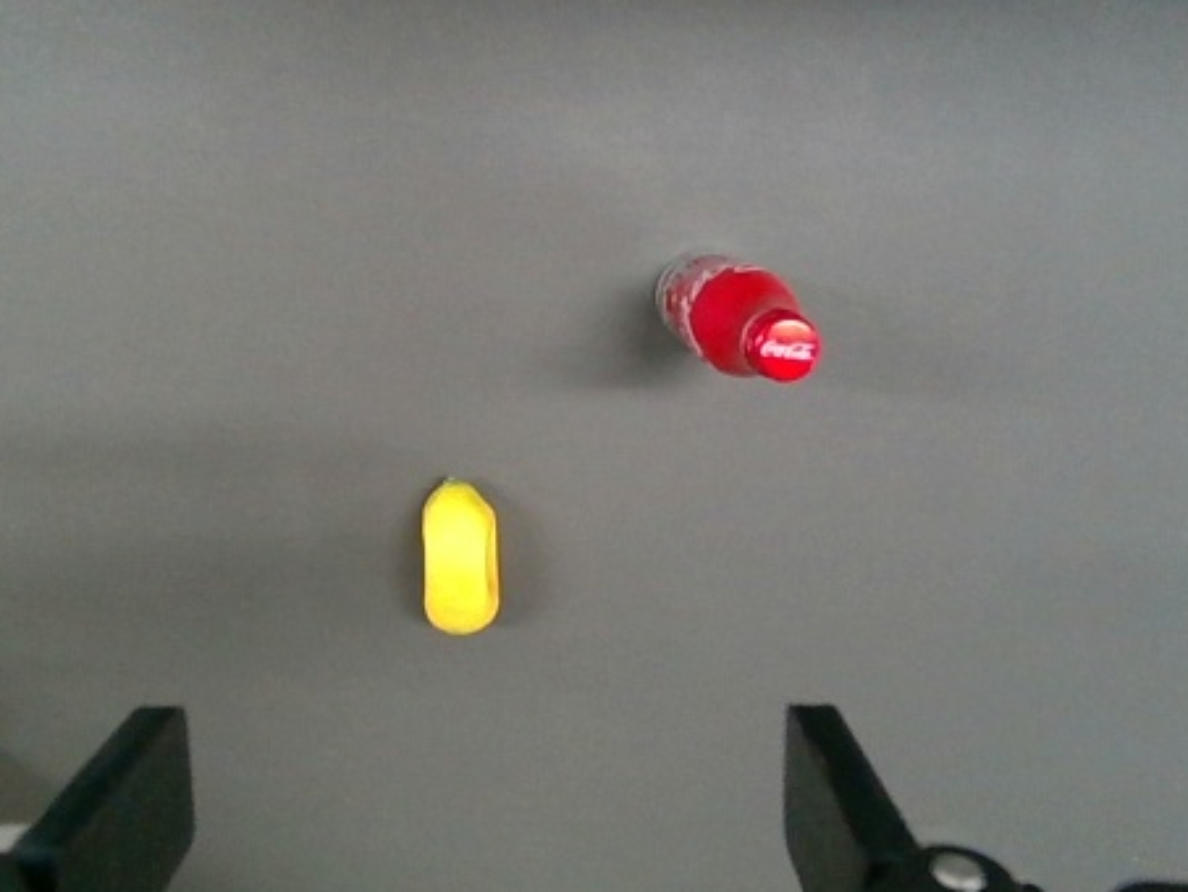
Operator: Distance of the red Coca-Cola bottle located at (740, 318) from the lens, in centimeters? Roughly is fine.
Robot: 47 cm.
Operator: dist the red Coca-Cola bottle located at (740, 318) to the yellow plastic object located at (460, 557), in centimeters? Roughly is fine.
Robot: 22 cm.
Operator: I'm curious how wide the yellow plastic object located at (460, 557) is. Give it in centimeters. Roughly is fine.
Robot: 4 cm.
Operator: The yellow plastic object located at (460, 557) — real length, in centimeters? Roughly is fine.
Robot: 9 cm.
